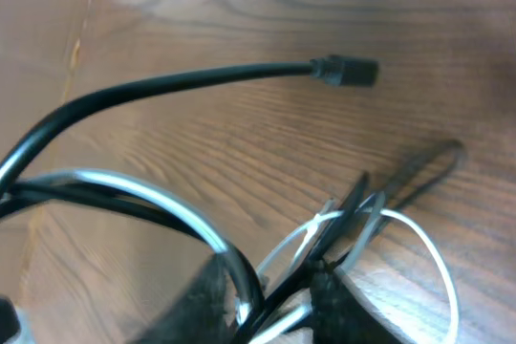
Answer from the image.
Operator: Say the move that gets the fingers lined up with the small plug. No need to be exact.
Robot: 3 inches to the right; 2 inches up
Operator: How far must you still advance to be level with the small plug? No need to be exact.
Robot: 8 inches
